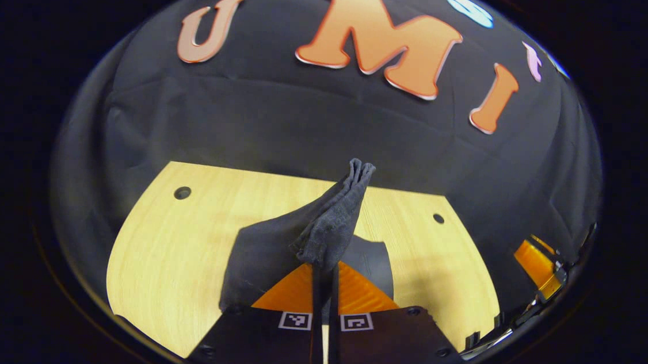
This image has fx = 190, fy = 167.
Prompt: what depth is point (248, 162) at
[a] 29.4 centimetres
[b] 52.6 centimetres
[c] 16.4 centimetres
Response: b

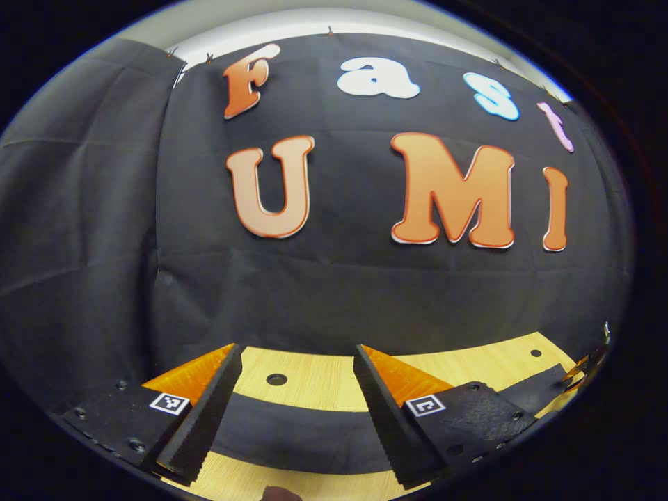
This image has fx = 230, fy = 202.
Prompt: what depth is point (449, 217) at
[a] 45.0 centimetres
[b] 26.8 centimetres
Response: a

